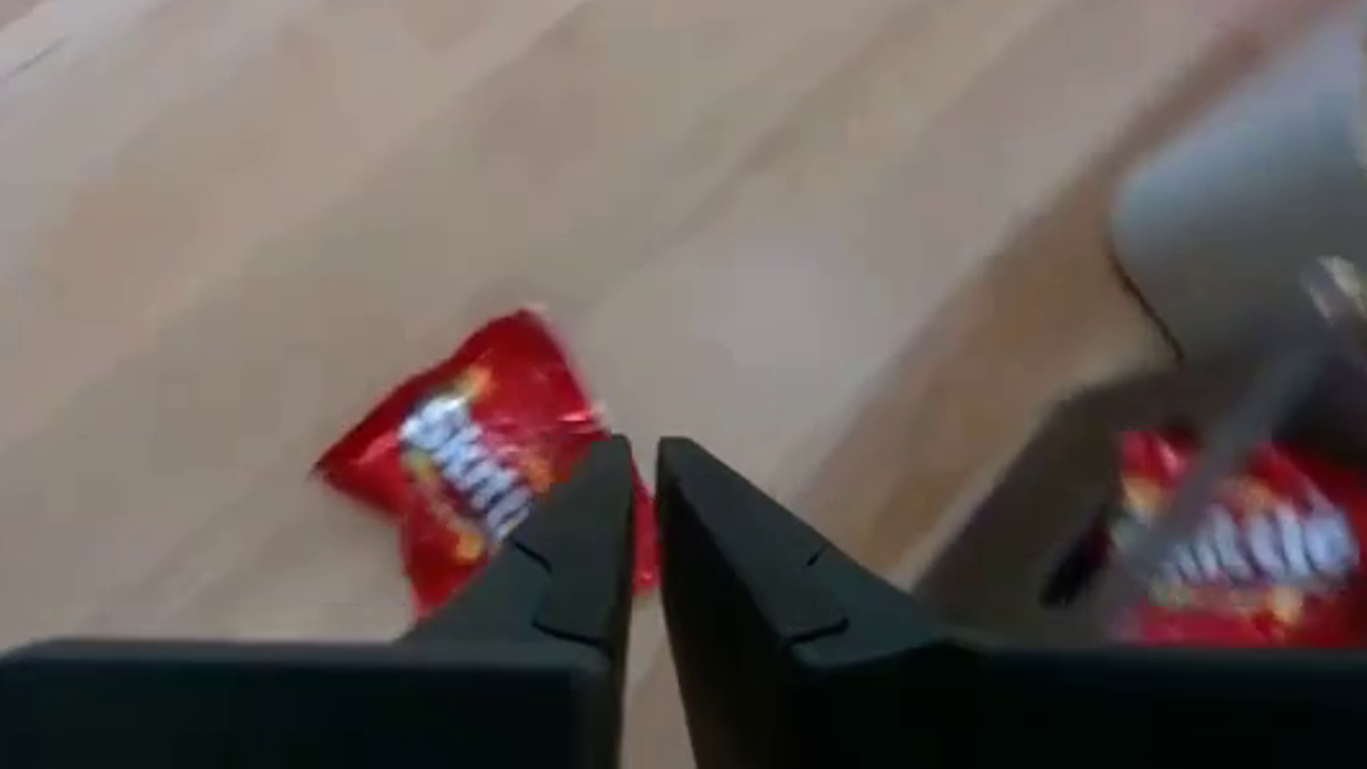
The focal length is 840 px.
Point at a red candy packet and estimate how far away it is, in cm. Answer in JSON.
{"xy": [475, 434], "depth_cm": 20.9}
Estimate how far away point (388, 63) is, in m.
0.229
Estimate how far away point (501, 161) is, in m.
0.230
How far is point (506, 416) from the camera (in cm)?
21.1
